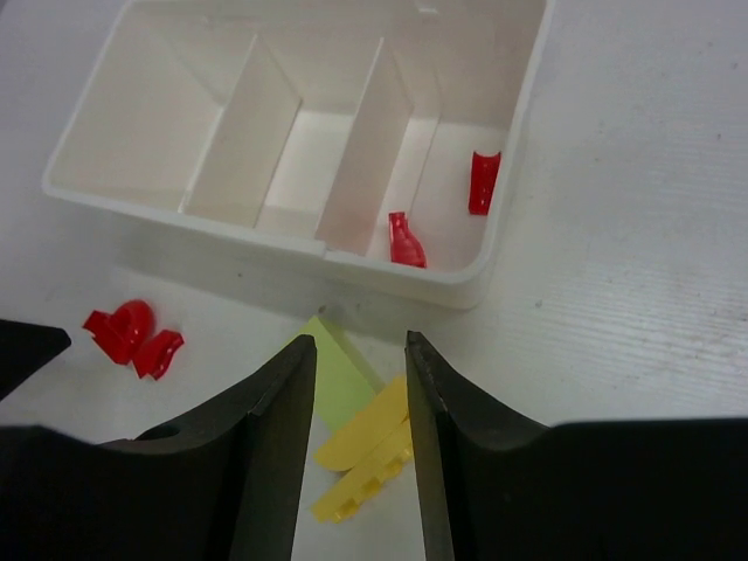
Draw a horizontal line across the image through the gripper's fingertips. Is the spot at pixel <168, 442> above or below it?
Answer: below
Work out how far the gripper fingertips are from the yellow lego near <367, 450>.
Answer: 10.0 cm
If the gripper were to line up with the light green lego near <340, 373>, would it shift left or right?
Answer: left
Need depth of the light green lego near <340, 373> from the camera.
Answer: 24.2 cm
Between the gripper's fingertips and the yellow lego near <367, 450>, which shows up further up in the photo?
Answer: the gripper's fingertips
